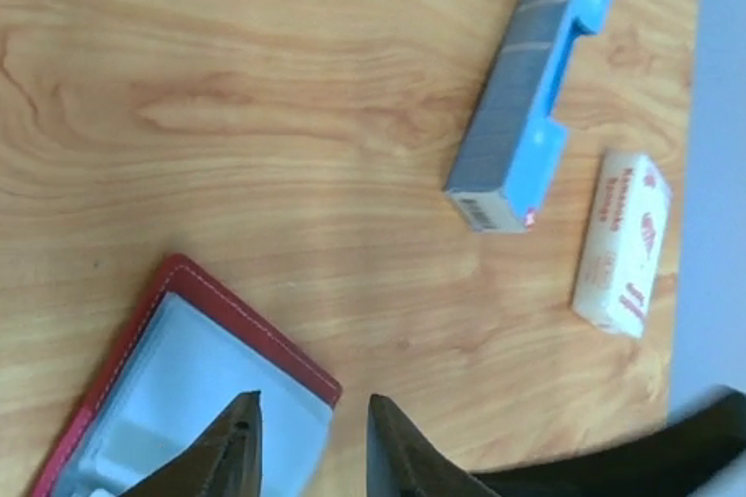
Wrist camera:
Does the red cover at column 178, row 277 come before or after the image centre in a right-to-left scan?
Answer:
after
To centre the blue box at column 515, row 137 in the frame, would a left or right pan of the camera help?
Answer:
right
Suppose the lens faces south horizontally: is the blue box at column 515, row 137 more to the east or west of the image centre?
Answer:
west
